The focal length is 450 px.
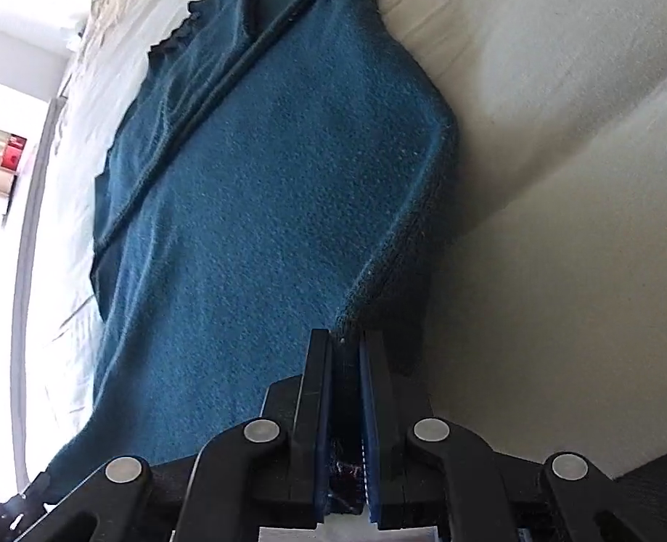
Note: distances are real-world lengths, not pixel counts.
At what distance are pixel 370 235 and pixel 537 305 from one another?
0.101m

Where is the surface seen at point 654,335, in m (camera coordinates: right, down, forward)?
(0.117, 0.027, 0.133)

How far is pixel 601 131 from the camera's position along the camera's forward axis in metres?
0.162

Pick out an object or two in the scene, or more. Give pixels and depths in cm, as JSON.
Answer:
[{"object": "sweater", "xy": [269, 194], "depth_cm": 30.8}]

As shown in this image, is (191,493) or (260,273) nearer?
(191,493)

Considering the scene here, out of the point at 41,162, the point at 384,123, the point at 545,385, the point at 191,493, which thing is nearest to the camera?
the point at 191,493

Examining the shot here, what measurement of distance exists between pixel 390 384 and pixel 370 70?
0.217m

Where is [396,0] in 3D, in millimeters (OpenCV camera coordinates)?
(43, -187, 269)

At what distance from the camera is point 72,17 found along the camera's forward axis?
196.2 centimetres

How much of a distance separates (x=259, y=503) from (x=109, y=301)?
1.701 ft

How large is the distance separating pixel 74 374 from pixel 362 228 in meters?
0.563

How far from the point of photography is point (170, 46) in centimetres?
55.1

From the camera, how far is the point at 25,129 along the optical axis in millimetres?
2123

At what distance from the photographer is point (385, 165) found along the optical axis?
0.242 m

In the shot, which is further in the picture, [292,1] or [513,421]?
[292,1]

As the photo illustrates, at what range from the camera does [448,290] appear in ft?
0.675

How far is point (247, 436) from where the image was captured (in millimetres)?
82

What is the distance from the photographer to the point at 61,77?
2132 mm
